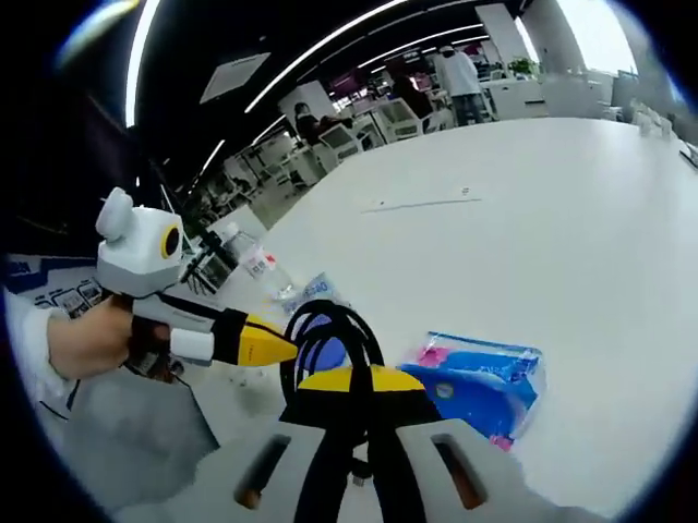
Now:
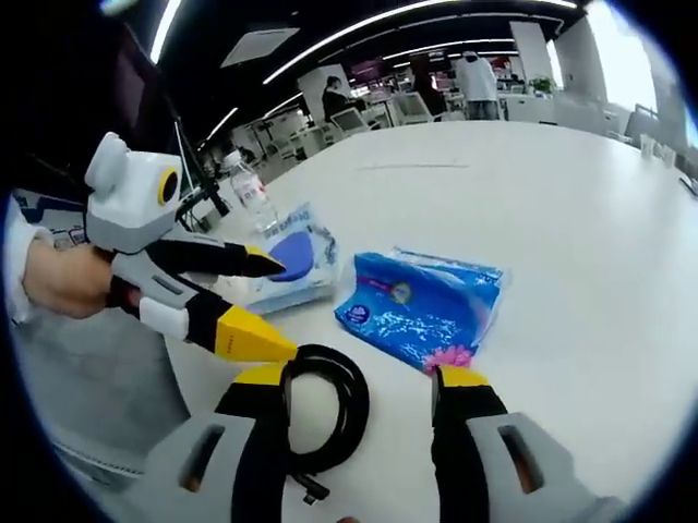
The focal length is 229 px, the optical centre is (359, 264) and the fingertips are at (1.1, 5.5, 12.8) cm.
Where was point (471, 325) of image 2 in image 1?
[509, 416]
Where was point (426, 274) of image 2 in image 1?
[467, 377]
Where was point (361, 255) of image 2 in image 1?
[406, 366]
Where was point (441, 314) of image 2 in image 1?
[482, 408]
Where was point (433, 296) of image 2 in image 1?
[474, 393]
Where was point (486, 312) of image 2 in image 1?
[523, 408]
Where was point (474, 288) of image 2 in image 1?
[513, 388]
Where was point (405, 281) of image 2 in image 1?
[447, 382]
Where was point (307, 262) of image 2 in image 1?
[338, 356]
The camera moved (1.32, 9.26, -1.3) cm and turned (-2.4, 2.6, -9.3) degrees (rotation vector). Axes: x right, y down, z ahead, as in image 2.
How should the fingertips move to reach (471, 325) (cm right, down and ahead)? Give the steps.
Match in image 1: (509, 416)
Lens distortion: too large to triangulate
Estimated depth ≈ 14.8 cm
Right of the camera ≈ 8.1 cm
Down from the camera ≈ 4.4 cm
Offset = (right, down, depth) - fingertips = (8.1, 4.4, 14.8) - (1.1, 5.5, 12.8) = (7.0, -1.1, 2.0) cm
Between the fingers? no
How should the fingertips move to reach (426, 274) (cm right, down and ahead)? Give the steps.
Match in image 1: (467, 377)
Lens distortion: too large to triangulate
Estimated depth ≈ 18.1 cm
Right of the camera ≈ 5.5 cm
Down from the camera ≈ 0.8 cm
Offset = (right, down, depth) - fingertips = (5.5, 0.8, 18.1) - (1.1, 5.5, 12.8) = (4.4, -4.7, 5.3) cm
Between the fingers? no
